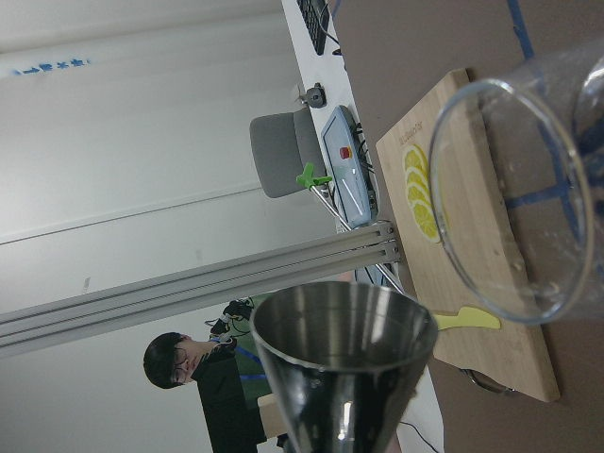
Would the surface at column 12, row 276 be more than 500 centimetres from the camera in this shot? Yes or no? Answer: No
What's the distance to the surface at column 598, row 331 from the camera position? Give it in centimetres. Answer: I'd say 35 centimetres.
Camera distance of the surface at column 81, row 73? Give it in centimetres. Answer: About 260 centimetres from the camera.
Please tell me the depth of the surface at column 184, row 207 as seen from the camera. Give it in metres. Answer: Approximately 2.59 metres.
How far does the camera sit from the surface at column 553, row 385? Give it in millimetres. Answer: Roughly 406 millimetres from the viewpoint.
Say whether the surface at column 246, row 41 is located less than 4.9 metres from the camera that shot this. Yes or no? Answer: Yes
